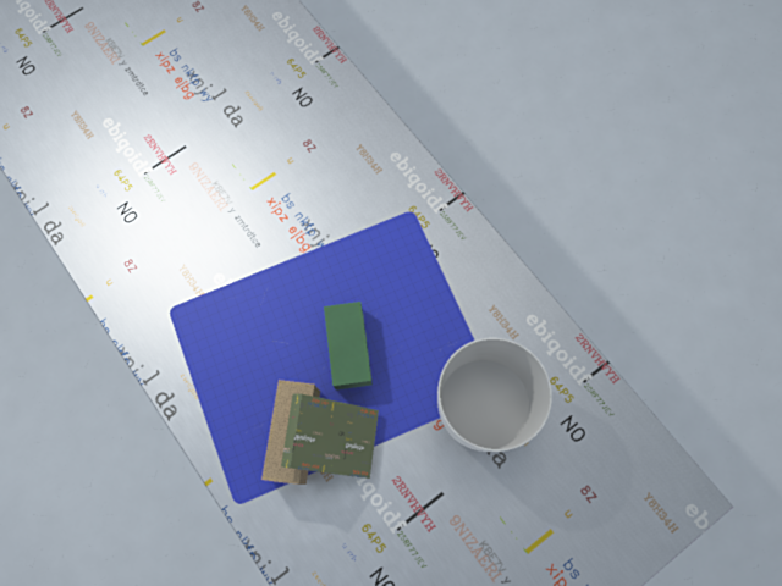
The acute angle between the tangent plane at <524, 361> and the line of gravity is 2 degrees.
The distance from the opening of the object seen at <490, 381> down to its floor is 12 centimeters.
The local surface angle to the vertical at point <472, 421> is 90 degrees.
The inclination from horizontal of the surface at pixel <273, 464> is 0 degrees.
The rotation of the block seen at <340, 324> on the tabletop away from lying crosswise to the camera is 82 degrees.
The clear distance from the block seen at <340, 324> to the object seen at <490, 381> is 10 centimeters.
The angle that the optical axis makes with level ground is 74 degrees.
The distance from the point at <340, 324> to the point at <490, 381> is 24 centimeters.
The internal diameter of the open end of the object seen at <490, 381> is 14 centimeters.
